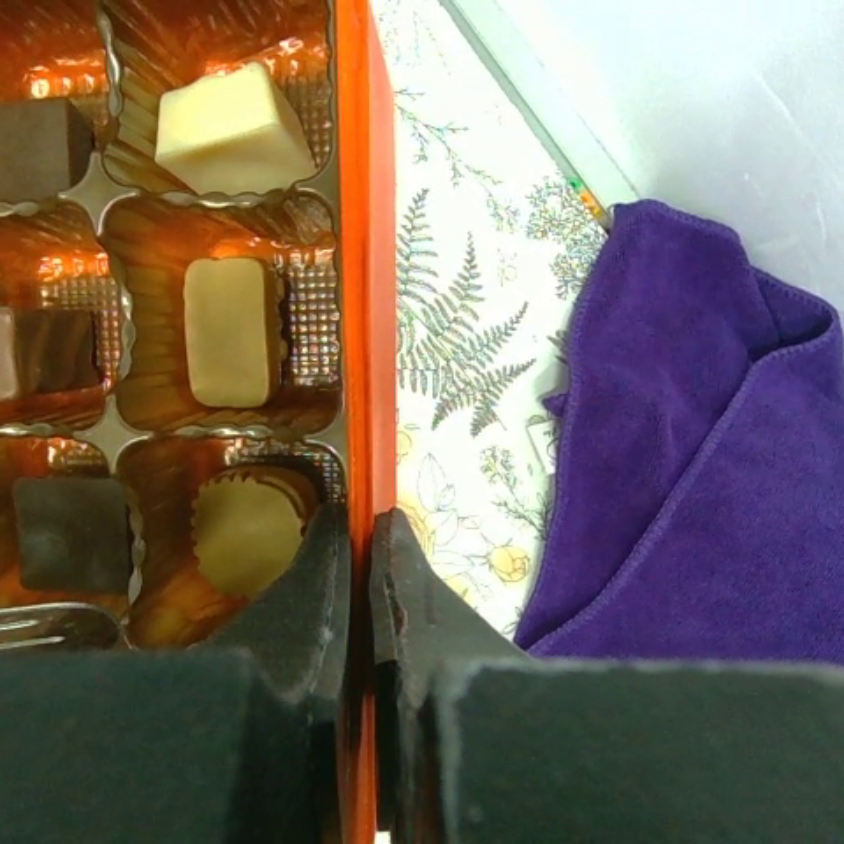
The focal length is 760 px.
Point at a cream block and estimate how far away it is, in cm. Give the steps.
Location: (229, 132)
Edges: (157, 159), (298, 116)
Span in pixels = √((298 − 157)² + (159 − 116)²) = 147 px
Physical span ≈ 2.9 cm
Depth = focal length × physical span / span in pixels = 760 × 2.9 / 147 = 15.0 cm
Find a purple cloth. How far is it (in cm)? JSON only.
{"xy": [727, 554], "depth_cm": 30.7}
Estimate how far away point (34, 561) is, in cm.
16.1
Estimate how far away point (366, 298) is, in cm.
11.8
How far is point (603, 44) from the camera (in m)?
0.360
